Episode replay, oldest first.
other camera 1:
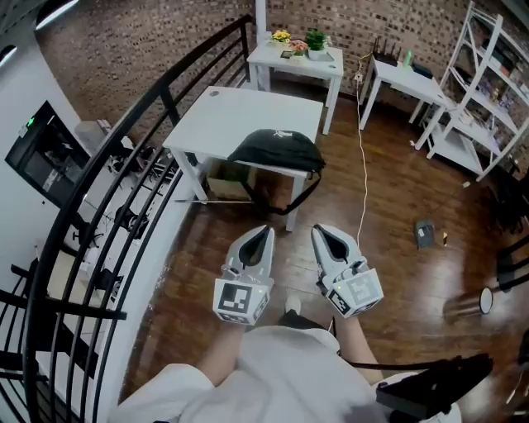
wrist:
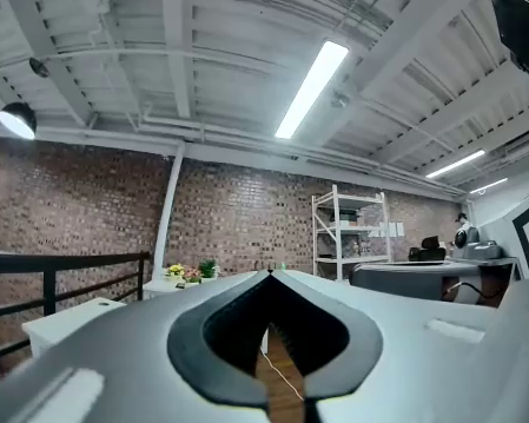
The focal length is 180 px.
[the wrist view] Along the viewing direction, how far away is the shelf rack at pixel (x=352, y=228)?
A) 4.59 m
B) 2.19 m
B)
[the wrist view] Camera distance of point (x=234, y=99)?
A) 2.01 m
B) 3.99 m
A)
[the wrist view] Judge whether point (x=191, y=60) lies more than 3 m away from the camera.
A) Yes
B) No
B)
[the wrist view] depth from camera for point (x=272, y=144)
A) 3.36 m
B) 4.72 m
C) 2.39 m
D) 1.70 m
C)
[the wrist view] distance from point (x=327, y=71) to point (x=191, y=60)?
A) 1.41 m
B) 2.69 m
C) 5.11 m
A)
